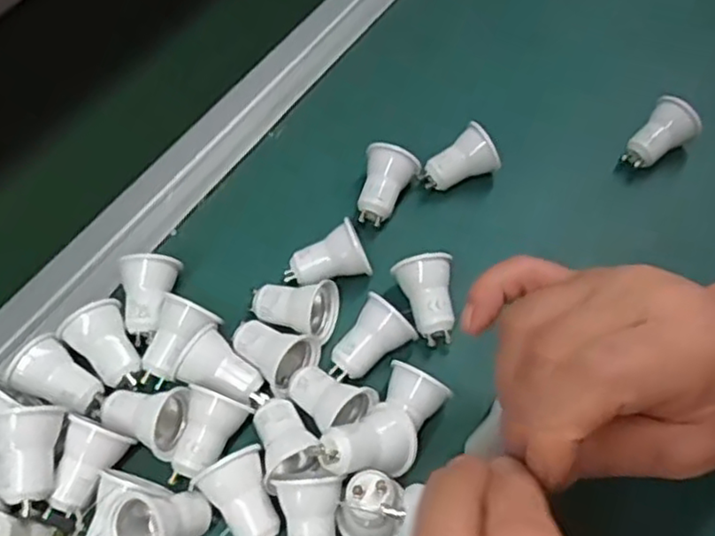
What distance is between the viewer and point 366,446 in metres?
0.301

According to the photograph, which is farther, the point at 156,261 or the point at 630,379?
the point at 156,261

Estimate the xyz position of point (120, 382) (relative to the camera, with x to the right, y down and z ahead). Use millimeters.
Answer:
(-119, 58, 344)

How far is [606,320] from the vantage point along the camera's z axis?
22.0 cm

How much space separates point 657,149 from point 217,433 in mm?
303

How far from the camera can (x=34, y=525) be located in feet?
1.004

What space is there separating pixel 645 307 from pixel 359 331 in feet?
0.506

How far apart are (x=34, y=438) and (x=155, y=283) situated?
9.4 cm

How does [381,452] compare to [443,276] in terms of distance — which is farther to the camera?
[443,276]

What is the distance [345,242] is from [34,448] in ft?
0.582

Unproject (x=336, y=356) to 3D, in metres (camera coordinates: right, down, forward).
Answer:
(-0.010, 0.045, 0.340)

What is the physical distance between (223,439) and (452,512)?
0.500 feet

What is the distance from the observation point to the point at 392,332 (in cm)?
33.8

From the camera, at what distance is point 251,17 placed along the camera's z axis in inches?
36.43

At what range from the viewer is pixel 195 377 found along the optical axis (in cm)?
33.8

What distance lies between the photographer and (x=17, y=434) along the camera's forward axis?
30.3cm

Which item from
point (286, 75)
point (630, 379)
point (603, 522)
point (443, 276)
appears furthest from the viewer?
point (286, 75)

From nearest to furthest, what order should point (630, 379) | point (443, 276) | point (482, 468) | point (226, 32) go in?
point (630, 379)
point (482, 468)
point (443, 276)
point (226, 32)

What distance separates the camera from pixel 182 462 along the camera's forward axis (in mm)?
314

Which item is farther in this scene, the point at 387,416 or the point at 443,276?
the point at 443,276

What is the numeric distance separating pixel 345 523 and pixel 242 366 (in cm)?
9.1

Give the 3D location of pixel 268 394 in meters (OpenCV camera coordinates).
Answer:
(-0.044, 0.064, 0.338)

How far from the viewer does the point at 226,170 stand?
44.5cm
